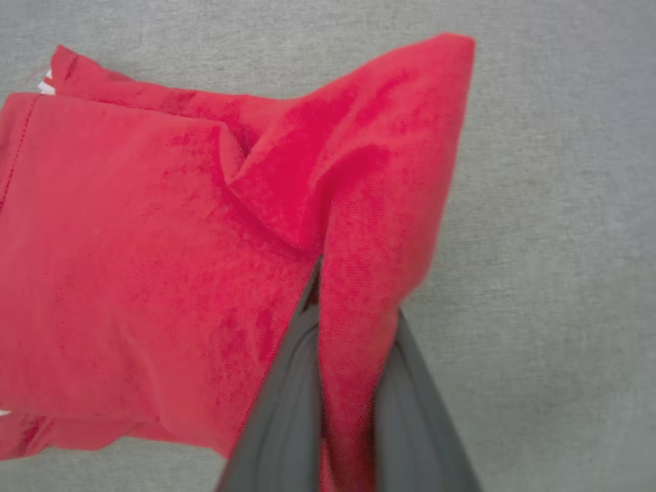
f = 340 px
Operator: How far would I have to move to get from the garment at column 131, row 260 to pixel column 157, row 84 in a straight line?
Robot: 3.8 inches
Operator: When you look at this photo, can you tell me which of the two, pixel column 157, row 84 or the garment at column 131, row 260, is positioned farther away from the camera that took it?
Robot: pixel column 157, row 84
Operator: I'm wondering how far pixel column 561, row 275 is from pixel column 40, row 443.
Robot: 10.4 inches
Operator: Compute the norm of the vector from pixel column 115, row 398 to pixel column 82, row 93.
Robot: 5.9 inches
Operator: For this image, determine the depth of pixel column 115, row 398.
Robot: 5.9 inches
